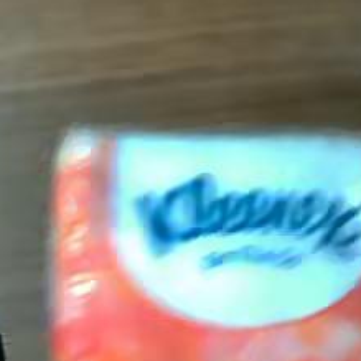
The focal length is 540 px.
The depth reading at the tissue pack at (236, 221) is 8.1 centimetres.
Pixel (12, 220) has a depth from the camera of 17.7 centimetres.
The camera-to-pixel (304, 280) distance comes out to 7.9 centimetres.
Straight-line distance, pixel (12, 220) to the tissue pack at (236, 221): 11.5 centimetres.
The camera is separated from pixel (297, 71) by 17.8 centimetres.
